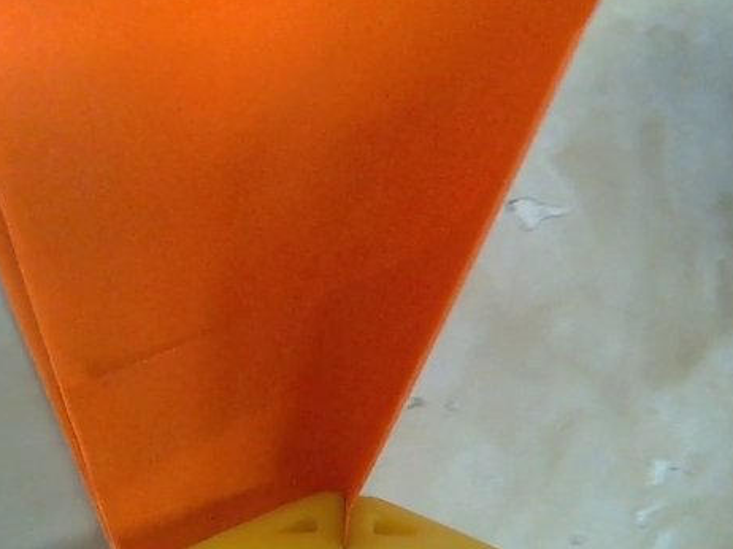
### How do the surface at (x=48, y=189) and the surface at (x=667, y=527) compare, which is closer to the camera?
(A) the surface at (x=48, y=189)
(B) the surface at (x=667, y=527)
A

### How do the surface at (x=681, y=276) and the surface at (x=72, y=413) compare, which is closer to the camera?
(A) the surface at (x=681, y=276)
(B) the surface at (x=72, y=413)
B

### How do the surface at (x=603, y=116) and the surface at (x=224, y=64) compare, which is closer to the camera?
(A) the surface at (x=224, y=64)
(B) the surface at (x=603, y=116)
A

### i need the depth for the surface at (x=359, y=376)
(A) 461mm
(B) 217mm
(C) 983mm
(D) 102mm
D

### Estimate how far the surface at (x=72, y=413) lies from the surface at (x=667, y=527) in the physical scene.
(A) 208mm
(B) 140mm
B

